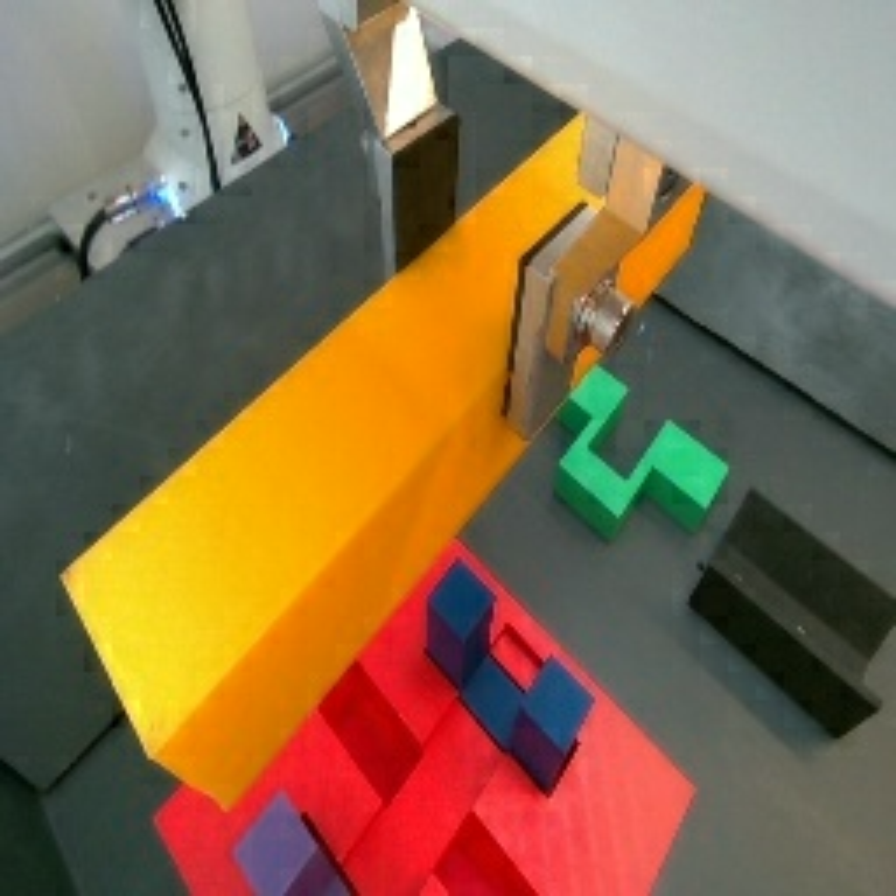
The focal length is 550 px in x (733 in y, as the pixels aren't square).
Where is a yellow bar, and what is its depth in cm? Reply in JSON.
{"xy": [218, 610], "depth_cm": 11.5}
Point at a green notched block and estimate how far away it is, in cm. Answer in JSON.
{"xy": [677, 470], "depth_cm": 46.6}
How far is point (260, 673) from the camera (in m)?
0.119
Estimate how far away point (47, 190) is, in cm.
71.5
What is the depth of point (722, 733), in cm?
39.3
